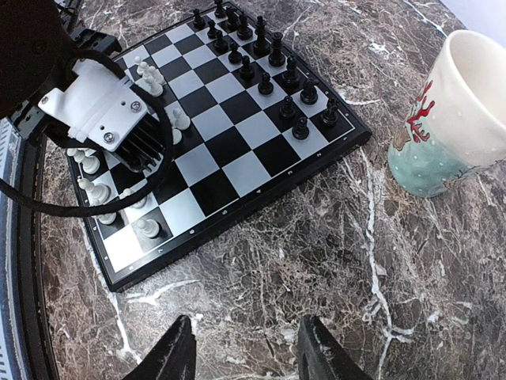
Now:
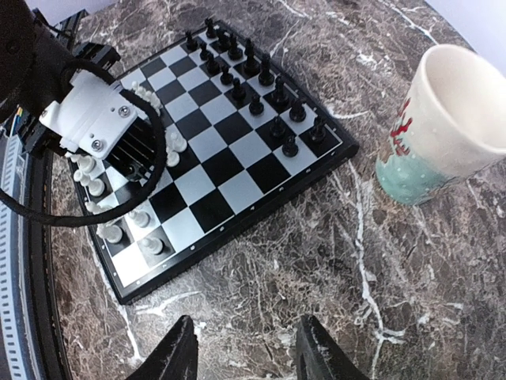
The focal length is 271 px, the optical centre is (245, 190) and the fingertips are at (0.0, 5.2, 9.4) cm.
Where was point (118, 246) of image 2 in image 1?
[111, 228]
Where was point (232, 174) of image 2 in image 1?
[237, 155]
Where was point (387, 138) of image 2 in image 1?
[401, 126]
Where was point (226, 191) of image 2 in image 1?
[230, 173]
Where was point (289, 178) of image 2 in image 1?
[299, 162]
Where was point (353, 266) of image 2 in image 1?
[362, 258]
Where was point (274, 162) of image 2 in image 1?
[283, 144]
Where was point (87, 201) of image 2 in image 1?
[80, 178]
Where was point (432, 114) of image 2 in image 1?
[458, 96]
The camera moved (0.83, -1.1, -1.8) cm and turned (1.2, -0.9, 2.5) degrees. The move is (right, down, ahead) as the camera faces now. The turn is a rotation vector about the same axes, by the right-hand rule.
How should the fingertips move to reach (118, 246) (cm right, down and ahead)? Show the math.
In image 1: (111, 228)
Lens distortion: too large to triangulate
Depth ≈ 24.5 cm
Right of the camera ≈ -12.6 cm
Down from the camera ≈ 5.5 cm
From the fingertips = (right, down, depth) - fingertips = (-12.6, 5.5, 24.5) - (0.0, 5.2, 9.4) = (-12.6, 0.3, 15.1) cm
Between the fingers? no
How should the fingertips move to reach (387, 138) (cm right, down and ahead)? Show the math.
In image 1: (401, 126)
Lens distortion: too large to triangulate
Depth ≈ 22.2 cm
Right of the camera ≈ 12.9 cm
Down from the camera ≈ -4.7 cm
From the fingertips = (right, down, depth) - fingertips = (12.9, -4.7, 22.2) - (0.0, 5.2, 9.4) = (12.9, -9.9, 12.8) cm
Between the fingers? no
